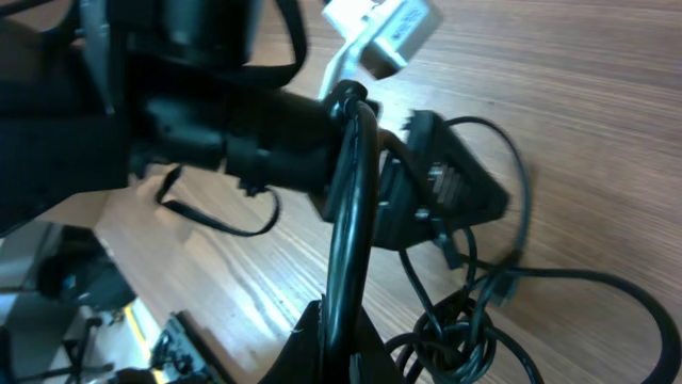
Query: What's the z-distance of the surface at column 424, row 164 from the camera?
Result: 16.4cm
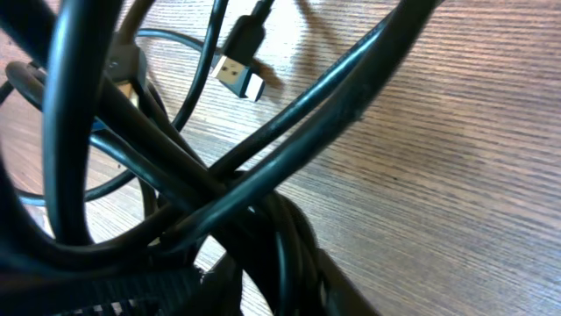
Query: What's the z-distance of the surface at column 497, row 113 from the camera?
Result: 11.6cm
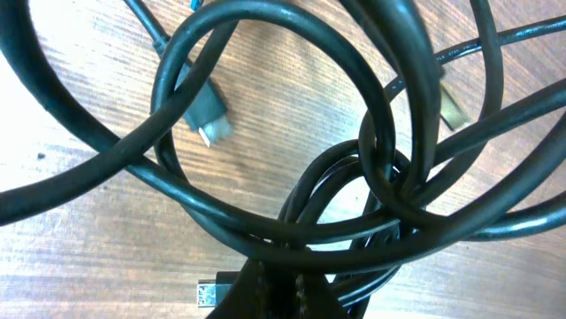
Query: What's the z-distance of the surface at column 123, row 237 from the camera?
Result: 14.6cm
